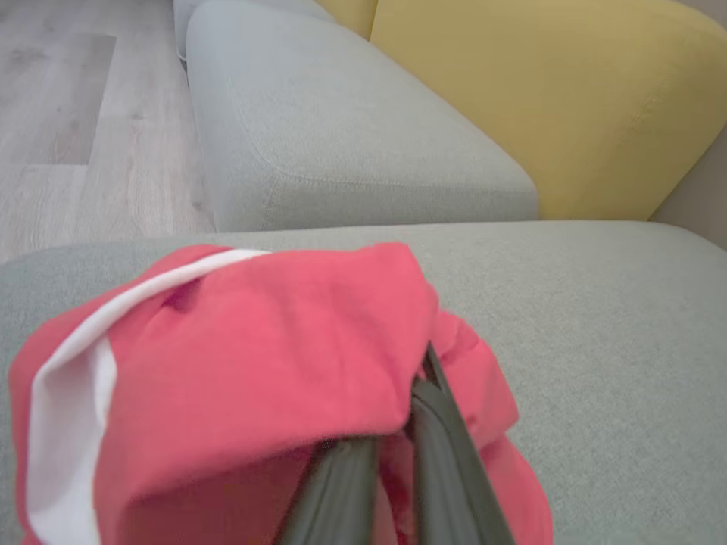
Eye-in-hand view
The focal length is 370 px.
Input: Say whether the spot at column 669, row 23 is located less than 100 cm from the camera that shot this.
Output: Yes
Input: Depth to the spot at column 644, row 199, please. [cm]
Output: 72.0
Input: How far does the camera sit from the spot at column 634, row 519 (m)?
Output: 0.226
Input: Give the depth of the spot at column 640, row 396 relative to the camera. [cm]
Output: 30.7
